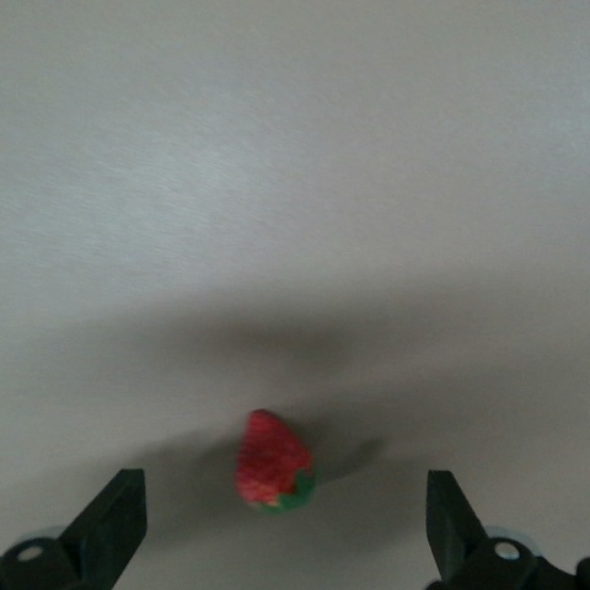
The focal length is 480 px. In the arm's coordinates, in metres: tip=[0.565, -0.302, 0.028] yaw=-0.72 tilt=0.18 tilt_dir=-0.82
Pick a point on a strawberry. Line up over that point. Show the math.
Strawberry: pixel (277, 479)
Going straight down, the gripper lands at: (283, 464)
Offset right in the image ≈ -0.003 m
Offset up in the image ≈ -0.005 m
Image right, in the arm's axes = (cos(yaw), sin(yaw)) = (cos(-0.72), sin(-0.72)) = (0.752, -0.659)
Image up, in the arm's axes = (-sin(yaw), cos(yaw)) = (0.659, 0.752)
Move = offset right × image right + offset up × image up = -0.003 × (0.752, -0.659) + (-0.005) × (0.659, 0.752) = (-0.006, -0.002) m
New position = tip + move = (0.565, -0.302) + (-0.006, -0.002) = (0.559, -0.304) m
Length of the move = √((-0.006)² + (-0.002)²) = 0.006 m
Lined up before moving (within 0.02 m)? 0.006 < 0.02, so yes
